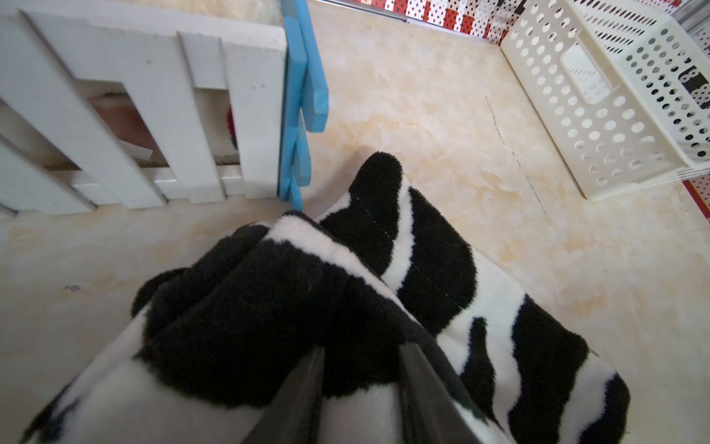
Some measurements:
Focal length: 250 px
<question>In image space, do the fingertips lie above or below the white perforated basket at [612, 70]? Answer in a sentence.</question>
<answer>The fingertips appear below the white perforated basket at [612, 70] in the camera image.</answer>
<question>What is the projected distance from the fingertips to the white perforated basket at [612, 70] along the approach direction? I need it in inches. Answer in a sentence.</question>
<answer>Along where the gripper points, the separation between its tips and the white perforated basket at [612, 70] is 8.4 inches.</answer>
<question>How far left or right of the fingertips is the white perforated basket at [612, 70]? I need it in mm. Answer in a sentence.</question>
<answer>The lateral offset of the white perforated basket at [612, 70] from the gripper fingertips is 247 millimetres to the right.</answer>
